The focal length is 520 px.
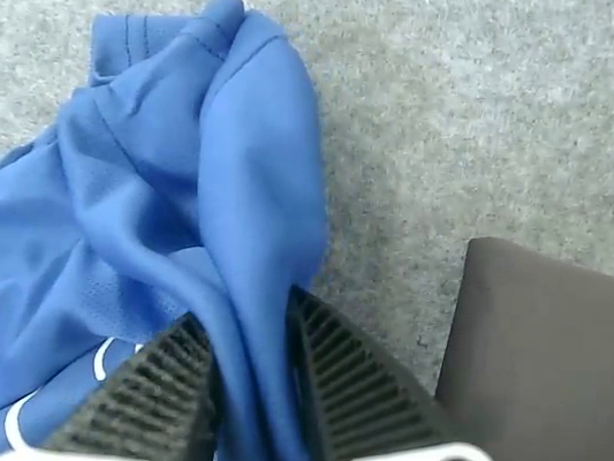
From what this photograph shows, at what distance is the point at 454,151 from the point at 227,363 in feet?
0.322

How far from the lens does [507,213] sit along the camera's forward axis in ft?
0.540

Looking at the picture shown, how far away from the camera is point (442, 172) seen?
0.542ft

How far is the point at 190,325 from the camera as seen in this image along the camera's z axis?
0.379 ft

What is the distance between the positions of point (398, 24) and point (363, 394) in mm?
119

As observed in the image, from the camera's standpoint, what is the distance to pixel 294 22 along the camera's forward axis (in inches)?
6.58

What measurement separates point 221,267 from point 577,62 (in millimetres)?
126

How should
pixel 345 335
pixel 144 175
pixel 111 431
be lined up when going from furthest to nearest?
pixel 144 175 → pixel 345 335 → pixel 111 431

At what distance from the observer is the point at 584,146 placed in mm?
163

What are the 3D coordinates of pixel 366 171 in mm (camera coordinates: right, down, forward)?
(19, -19, 166)

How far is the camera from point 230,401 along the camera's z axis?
0.113 meters

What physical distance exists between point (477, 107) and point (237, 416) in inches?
4.56

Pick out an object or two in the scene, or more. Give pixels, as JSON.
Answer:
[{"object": "blue shirt", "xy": [153, 193]}]

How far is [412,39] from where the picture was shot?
16.6cm

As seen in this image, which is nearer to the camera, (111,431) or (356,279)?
(111,431)

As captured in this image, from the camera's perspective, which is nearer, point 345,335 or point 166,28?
point 345,335

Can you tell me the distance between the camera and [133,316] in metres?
0.148

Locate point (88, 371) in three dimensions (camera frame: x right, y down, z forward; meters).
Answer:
(-0.063, 0.041, 0.150)
